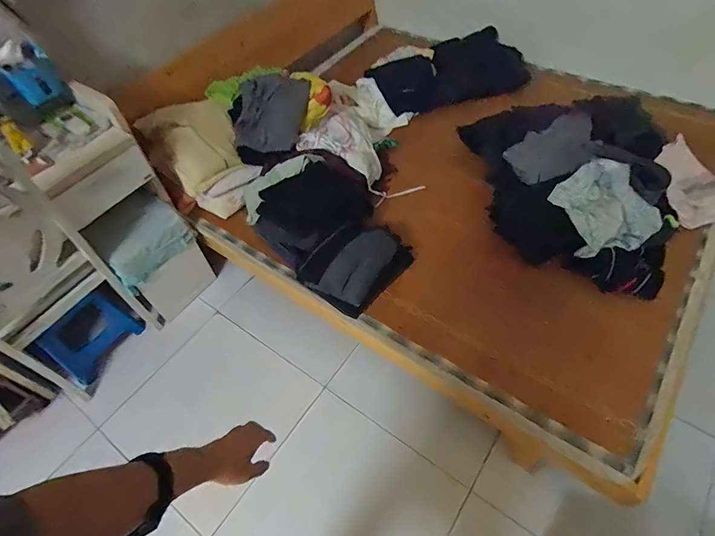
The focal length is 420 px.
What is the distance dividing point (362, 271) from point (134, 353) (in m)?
1.128

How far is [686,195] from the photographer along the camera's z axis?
61.69 inches

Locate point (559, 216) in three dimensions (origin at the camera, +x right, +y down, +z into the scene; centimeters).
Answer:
(69.9, -17.9, 143.6)

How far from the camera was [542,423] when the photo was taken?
44.66 inches

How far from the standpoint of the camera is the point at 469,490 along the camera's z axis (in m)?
1.331

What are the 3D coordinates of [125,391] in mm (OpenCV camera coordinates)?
(-973, 519, 1742)

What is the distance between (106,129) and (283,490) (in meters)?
1.359

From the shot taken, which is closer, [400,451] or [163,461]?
[163,461]

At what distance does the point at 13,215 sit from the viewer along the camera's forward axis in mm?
1131

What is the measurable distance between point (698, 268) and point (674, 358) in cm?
39.6

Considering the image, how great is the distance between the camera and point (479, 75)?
2141 mm

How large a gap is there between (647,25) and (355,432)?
2184 millimetres

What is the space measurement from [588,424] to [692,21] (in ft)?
5.816

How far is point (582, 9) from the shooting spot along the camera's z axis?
6.627 feet

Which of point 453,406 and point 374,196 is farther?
point 374,196

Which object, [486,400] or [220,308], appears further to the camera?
[220,308]

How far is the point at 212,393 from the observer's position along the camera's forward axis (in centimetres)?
166.9

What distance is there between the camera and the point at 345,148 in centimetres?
167.2

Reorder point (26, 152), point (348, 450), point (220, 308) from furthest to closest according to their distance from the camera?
point (220, 308) → point (348, 450) → point (26, 152)

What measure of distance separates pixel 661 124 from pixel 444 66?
3.348ft

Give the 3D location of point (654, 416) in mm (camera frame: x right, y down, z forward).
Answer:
(808, 404, 1132)

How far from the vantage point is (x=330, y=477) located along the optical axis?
1475 mm

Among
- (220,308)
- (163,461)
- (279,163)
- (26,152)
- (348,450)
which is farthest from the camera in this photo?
(220,308)
